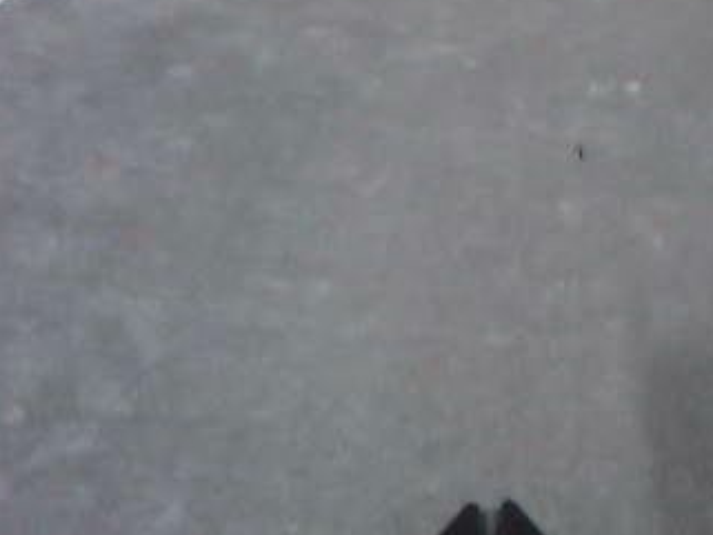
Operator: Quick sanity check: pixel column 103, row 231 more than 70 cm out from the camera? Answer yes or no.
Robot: No
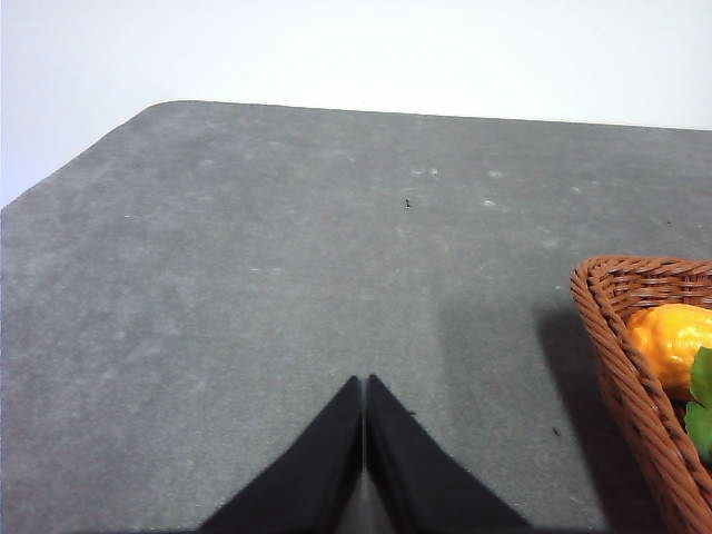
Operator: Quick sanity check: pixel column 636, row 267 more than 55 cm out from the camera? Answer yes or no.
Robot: No
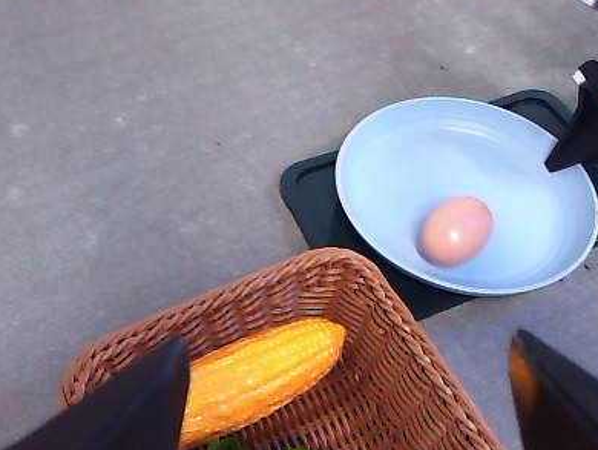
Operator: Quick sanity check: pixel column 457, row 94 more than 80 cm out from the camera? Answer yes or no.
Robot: No
